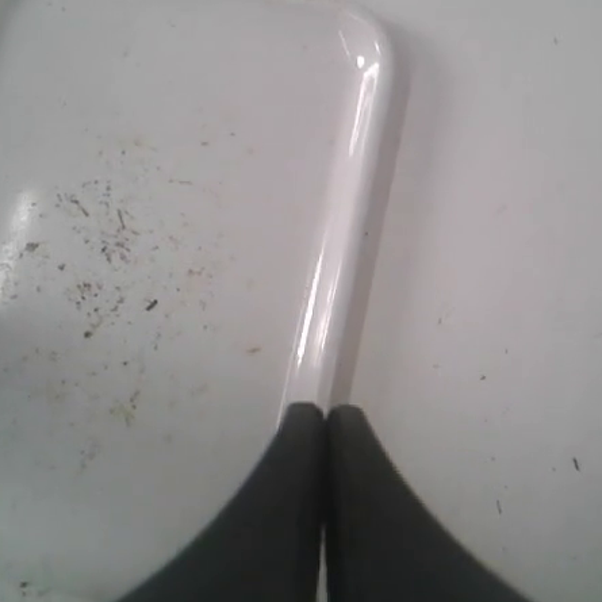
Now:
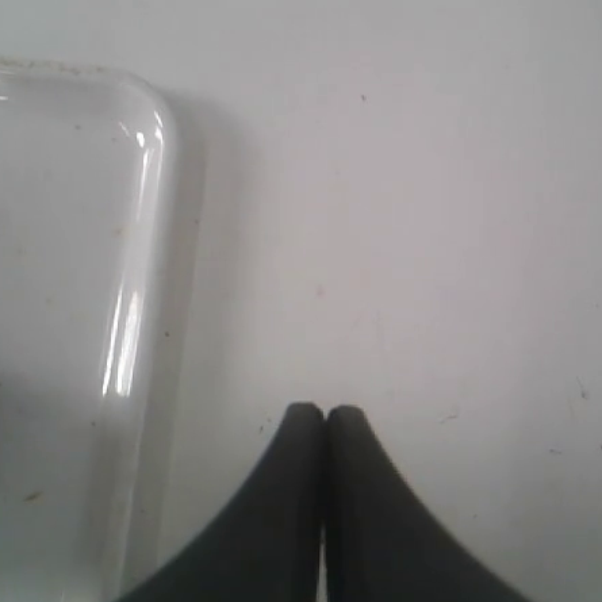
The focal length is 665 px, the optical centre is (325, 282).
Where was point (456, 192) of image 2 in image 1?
out of view
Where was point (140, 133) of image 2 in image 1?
[360, 56]
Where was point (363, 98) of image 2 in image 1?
[557, 41]
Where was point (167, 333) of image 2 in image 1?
[368, 232]
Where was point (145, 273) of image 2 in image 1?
[355, 179]
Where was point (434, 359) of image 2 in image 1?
[598, 281]
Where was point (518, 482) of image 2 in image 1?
out of view
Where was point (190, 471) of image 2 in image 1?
[380, 347]
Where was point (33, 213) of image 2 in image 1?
[264, 118]
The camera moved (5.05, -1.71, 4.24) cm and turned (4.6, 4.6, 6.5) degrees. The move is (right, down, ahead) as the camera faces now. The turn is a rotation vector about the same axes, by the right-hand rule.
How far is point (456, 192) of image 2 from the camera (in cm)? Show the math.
In image 1: out of view, so can't triangulate
Estimated depth ~ 25.6 cm
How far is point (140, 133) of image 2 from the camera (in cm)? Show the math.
In image 1: (360, 56)
Lens distortion: small
With the camera's turn undone = (360, 56) rotated by (-4.6, -4.6, -6.5) degrees = (284, 114)
Shift in x = 284 - 140 = 144 px
Pixels from centre = 284 - 325 = -41 px
Depth = (focal length * move right - pixels from centre * move ahead) / shift = (665 * 5.05 - (-41) * 4.24) / 144 = (3358.25 - (-173.84)) / 144 = 3532.09 / 144 = 24.5 cm
